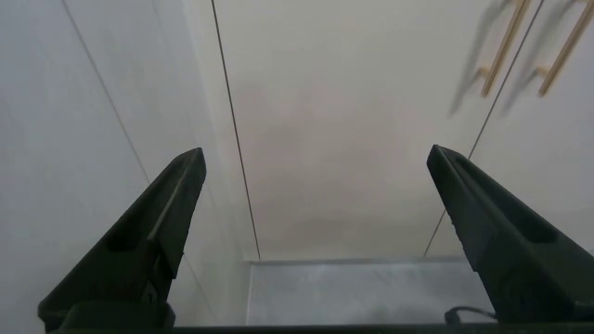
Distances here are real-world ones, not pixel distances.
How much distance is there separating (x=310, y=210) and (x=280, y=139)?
0.605ft

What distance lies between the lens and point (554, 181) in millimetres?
557

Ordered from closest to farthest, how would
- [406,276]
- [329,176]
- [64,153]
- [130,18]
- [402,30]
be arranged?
[64,153] → [130,18] → [402,30] → [329,176] → [406,276]

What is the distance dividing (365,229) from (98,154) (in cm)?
56.0

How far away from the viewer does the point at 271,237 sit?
660 mm

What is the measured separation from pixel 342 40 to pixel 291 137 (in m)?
0.162

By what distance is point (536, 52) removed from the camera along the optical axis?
390 mm

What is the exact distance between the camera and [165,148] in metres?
0.276

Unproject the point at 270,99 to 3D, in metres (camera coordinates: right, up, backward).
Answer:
(-0.037, 0.100, -0.423)

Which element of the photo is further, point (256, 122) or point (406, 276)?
point (406, 276)

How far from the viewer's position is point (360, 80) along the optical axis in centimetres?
40.7

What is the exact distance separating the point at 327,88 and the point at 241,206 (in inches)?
11.31

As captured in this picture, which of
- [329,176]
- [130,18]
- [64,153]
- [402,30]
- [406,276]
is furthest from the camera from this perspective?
[406,276]

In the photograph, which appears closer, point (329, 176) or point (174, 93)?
point (174, 93)

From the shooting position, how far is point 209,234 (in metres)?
0.421

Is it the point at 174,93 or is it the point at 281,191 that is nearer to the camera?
the point at 174,93

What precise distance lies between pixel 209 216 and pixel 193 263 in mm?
84

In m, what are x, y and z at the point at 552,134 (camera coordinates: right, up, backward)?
(0.415, 0.060, -0.484)

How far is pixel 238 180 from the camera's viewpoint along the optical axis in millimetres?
530

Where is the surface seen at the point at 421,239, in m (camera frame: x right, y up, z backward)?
(0.285, -0.157, -0.685)

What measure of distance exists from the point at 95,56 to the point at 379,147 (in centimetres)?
40.3

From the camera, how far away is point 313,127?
45.9 centimetres

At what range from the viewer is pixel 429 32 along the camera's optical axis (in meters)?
0.367
